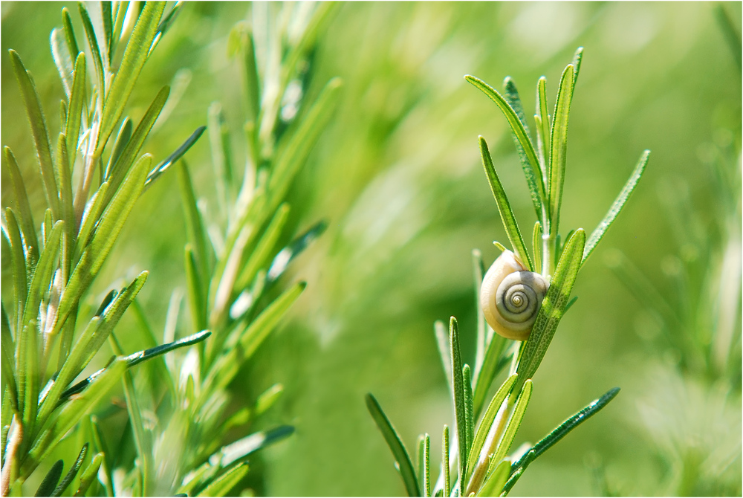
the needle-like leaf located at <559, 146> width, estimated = 2 mm.
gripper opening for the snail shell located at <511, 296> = 9 mm.
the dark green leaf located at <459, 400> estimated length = 23 mm.
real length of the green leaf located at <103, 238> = 26 mm.
